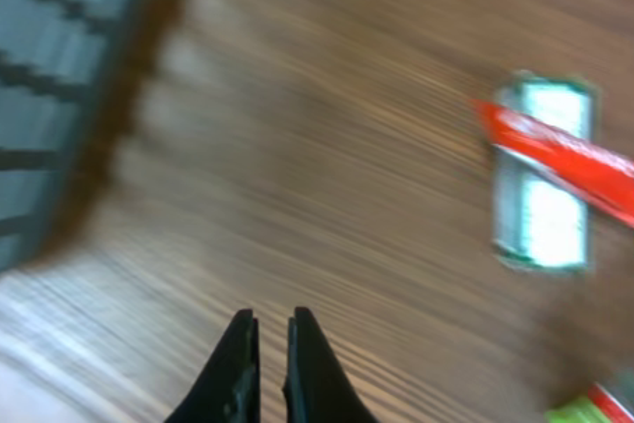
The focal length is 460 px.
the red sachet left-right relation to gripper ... right
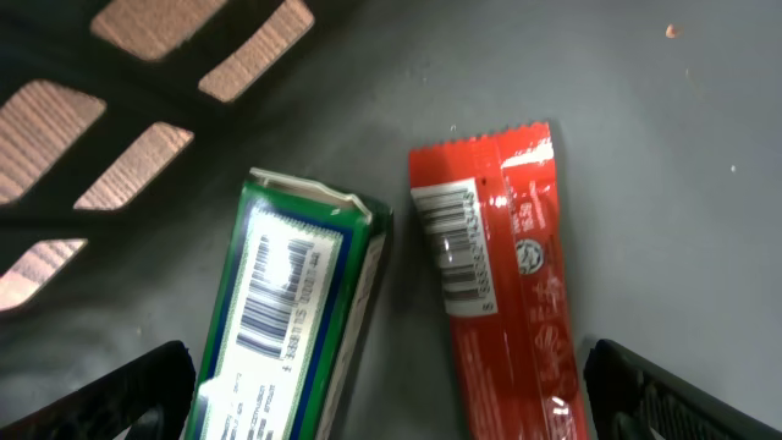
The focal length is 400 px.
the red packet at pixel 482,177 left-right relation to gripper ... right
